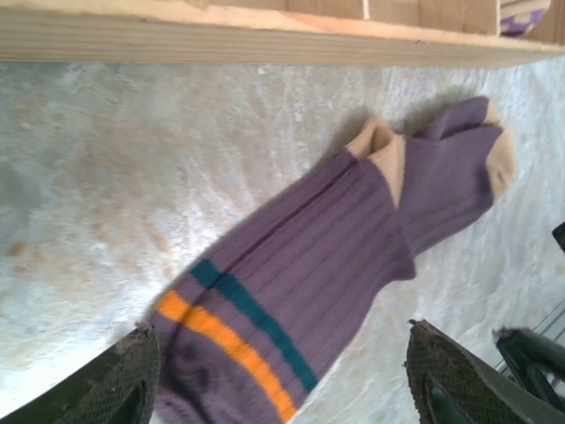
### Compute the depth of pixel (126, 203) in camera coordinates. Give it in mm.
142 mm

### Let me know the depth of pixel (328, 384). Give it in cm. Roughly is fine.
22 cm

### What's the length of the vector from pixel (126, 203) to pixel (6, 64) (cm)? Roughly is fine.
6 cm

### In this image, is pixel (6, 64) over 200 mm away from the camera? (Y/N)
N

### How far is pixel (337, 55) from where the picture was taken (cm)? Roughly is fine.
17 cm

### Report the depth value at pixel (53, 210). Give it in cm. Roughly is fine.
13 cm

